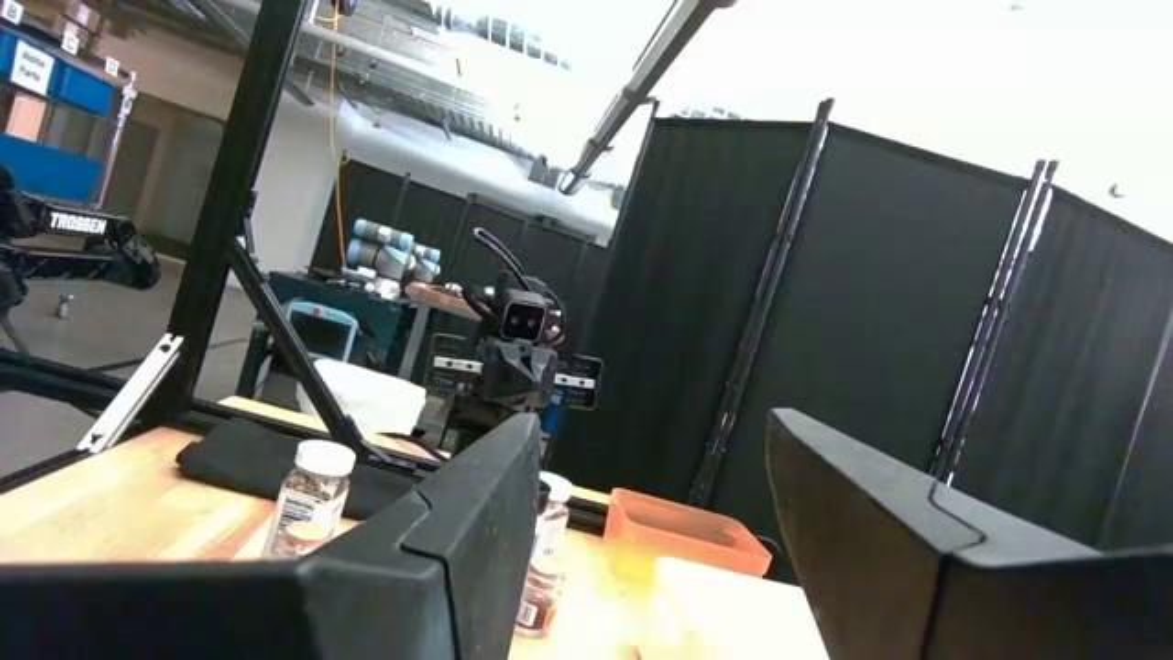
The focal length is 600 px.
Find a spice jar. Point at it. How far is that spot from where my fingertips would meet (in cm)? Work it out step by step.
Where the fingertips would meet: at (649, 434), depth: about 10.9 cm
Spice jar: at (312, 501), depth: about 45.8 cm
Forward = object depth - fingertip depth = 45.8 - 10.9 = 34.9 cm
Right of the fingertips: about -22.7 cm
Down from the fingertips: about 11.2 cm
Straight-line distance = sqrt(forward^2 + right^2 + down^2) = sqrt(34.9^2 + (-22.7)^2 + 11.2^2) = 43.1 cm
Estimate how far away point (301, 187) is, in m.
4.012
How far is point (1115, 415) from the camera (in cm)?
156.0
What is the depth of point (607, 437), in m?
1.623
